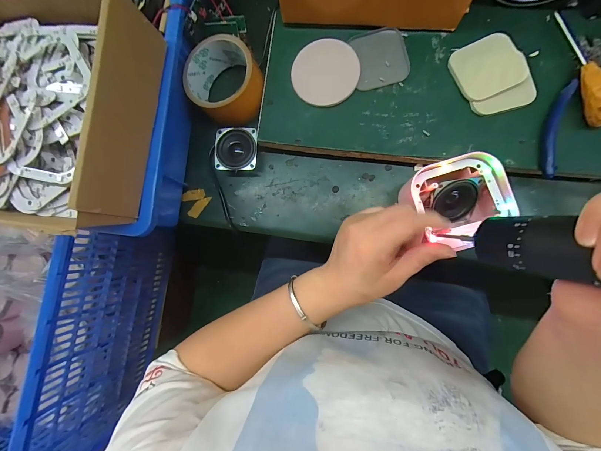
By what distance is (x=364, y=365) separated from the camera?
0.25 metres

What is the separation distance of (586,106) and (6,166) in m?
0.56

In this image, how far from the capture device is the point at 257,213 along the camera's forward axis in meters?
0.34

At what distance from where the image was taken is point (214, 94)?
1.206 ft

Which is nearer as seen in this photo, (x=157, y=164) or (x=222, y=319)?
(x=157, y=164)

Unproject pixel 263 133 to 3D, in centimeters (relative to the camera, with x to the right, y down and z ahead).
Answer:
(-4.4, -11.0, 32.1)

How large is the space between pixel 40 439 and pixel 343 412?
2.292 feet

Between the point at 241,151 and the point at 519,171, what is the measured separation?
31.9 centimetres

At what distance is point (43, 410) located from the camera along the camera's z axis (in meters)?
0.53

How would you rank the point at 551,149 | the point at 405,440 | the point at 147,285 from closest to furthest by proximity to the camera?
the point at 405,440 → the point at 551,149 → the point at 147,285

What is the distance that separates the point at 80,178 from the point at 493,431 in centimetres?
36.2

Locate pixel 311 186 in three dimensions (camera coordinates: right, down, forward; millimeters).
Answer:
(13, -50, 339)

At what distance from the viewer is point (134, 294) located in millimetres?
756

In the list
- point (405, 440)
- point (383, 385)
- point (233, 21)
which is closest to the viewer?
point (405, 440)

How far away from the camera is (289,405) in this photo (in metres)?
0.21

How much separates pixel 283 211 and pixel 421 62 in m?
0.23

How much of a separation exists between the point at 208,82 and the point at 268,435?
38.7cm

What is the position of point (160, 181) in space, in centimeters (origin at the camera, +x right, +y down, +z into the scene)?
(-15.0, -4.7, 28.7)

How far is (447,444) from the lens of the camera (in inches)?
7.43

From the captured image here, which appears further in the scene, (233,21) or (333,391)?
(233,21)

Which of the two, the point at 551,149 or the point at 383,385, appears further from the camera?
the point at 551,149

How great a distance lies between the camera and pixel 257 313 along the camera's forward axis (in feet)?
1.02

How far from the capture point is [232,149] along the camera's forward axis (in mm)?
337
